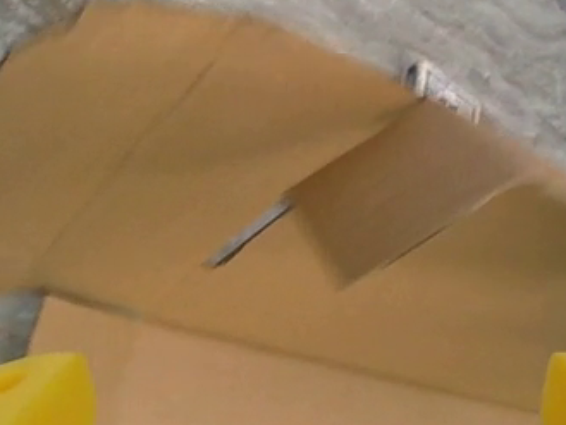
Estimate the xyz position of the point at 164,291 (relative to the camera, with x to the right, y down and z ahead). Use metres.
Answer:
(-0.046, 0.030, 0.270)

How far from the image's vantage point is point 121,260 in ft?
0.806

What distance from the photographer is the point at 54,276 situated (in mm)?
253

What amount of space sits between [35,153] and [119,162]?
22 millimetres

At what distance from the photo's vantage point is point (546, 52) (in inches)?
26.24

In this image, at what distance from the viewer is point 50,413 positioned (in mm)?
85

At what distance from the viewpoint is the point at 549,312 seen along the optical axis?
0.300 metres

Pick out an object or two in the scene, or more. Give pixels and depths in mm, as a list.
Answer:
- paper box (179, 153): 191 mm

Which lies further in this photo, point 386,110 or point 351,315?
point 351,315

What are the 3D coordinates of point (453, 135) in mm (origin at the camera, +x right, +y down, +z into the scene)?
(45, -20, 174)

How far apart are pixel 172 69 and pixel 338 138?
5.5 cm

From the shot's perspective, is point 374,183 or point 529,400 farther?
point 529,400

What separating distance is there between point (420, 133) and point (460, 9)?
45.6cm

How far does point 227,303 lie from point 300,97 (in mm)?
131

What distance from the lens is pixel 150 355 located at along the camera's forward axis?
289 millimetres

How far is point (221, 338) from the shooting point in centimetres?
31.1

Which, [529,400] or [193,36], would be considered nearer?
[193,36]

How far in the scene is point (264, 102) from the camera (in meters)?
0.173
